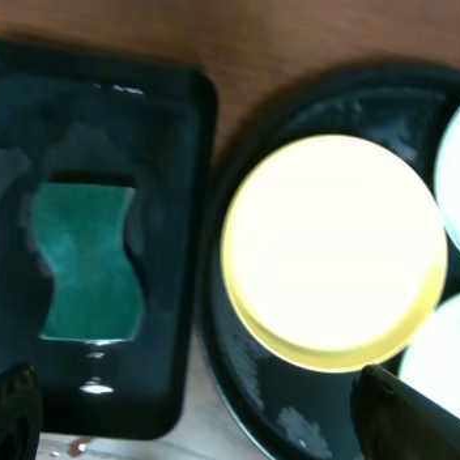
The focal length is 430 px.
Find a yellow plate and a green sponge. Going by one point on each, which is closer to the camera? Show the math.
Yellow plate: at (335, 242), depth ≈ 35.5 cm
Green sponge: at (80, 211), depth ≈ 30.7 cm
Depths: 30.7 < 35.5
Closer: green sponge
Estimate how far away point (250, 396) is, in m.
0.346
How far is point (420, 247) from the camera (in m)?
0.355
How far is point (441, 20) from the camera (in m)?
0.378
